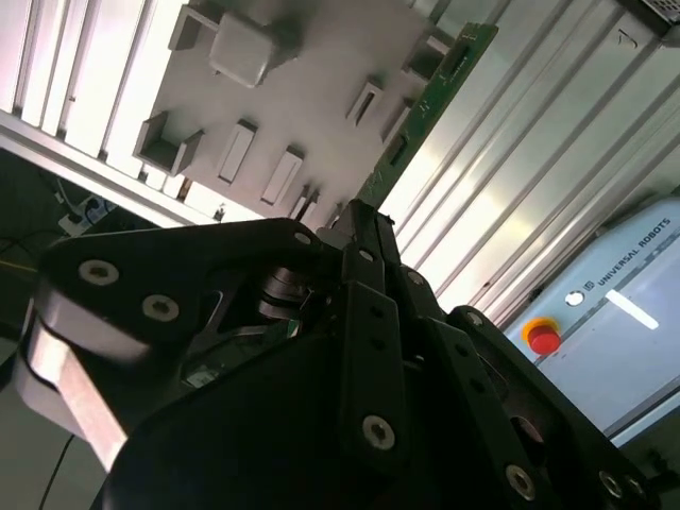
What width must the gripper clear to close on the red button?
30 mm
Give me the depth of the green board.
174 mm
